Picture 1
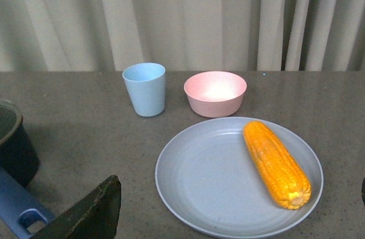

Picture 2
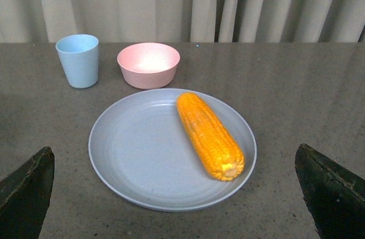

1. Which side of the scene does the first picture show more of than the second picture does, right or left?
Left.
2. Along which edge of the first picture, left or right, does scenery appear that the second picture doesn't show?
Left.
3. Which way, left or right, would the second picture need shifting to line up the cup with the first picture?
Right.
